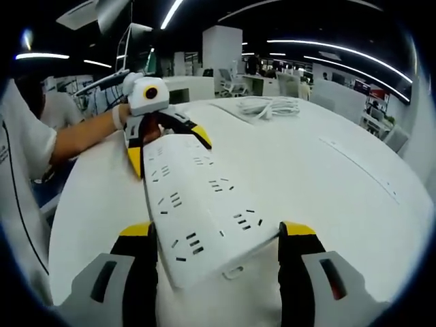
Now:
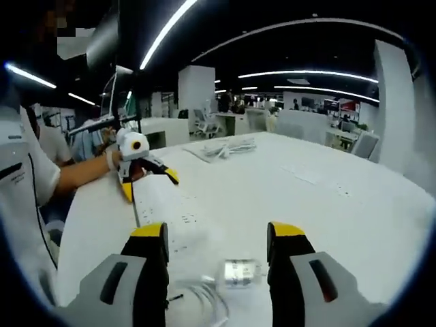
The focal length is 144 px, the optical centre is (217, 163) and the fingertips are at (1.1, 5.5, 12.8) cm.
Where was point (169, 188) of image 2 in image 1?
[196, 153]
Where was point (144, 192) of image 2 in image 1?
[159, 159]
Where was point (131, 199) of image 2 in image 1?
[140, 170]
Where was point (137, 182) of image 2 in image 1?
[151, 146]
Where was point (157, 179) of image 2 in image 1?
[180, 140]
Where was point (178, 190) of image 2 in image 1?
[209, 155]
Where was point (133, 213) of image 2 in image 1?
[143, 187]
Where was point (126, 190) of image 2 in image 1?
[133, 157]
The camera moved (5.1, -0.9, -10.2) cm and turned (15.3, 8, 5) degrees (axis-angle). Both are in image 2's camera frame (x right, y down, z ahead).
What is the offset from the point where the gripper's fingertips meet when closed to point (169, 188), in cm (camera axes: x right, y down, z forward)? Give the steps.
Match in image 1: (196, 153)
Lens distortion: small
With the camera's turn undone = (196, 153) rotated by (-15.3, -8, -5) degrees = (175, 195)
Parallax in y = 195 - 188 = 7 px, too small to triangulate
Depth by eye ≈ 28.2 cm
Right of the camera ≈ -10.0 cm
Down from the camera ≈ 5.1 cm
Offset = (right, down, depth) - fingertips = (-10.0, 5.1, 28.2) - (1.1, 5.5, 12.8) = (-11.1, -0.4, 15.4) cm
Between the fingers? no
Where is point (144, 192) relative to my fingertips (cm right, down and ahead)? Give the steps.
Match in image 1: (159, 159)
Lens distortion: too large to triangulate
Depth by eye ≈ 26.7 cm
Right of the camera ≈ -15.3 cm
Down from the camera ≈ 5.9 cm
Offset = (right, down, depth) - fingertips = (-15.3, 5.9, 26.7) - (1.1, 5.5, 12.8) = (-16.4, 0.4, 13.9) cm
Between the fingers? no
